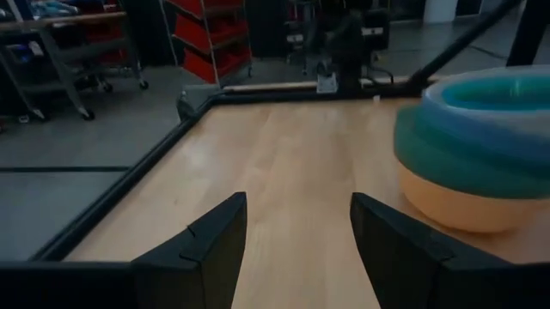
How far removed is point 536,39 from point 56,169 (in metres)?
2.71

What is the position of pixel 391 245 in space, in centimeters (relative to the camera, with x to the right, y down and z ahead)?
(3.2, 2.5, 7.7)

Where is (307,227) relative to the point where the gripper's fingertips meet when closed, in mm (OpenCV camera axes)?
(26, 65, 227)

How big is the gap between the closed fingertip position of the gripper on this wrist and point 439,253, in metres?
0.06

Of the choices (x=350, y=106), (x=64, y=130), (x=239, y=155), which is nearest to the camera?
(x=239, y=155)

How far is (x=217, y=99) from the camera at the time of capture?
2.537 feet

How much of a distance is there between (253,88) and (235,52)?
2.84 metres

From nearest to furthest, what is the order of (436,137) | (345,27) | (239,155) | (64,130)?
(436,137) < (345,27) < (239,155) < (64,130)

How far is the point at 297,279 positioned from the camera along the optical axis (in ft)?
0.90

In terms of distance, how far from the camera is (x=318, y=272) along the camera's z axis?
0.914ft

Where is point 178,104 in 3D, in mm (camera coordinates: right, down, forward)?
(-248, -133, 697)

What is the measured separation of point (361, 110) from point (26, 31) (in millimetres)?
3601

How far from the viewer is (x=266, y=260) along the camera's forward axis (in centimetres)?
29.9

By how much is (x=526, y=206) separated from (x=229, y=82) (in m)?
3.46

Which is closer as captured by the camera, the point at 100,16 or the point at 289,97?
the point at 289,97

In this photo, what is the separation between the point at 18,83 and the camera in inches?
114.06

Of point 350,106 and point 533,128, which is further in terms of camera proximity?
point 350,106

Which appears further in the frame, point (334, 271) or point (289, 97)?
point (289, 97)

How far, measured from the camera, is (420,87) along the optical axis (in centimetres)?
68.4

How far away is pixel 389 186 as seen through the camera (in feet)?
1.27

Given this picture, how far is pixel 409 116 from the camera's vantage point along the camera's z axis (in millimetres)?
332

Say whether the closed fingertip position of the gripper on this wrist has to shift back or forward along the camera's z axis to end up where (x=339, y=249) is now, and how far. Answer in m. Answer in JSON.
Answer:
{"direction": "forward", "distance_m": 0.192}

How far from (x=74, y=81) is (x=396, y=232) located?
3826 mm

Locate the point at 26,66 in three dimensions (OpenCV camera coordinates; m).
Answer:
(-2.715, -0.983, 2.981)

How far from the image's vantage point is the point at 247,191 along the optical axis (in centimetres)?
41.0

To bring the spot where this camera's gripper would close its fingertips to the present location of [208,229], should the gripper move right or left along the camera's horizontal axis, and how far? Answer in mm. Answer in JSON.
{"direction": "left", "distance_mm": 28}

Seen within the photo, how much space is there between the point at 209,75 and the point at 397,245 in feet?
10.34
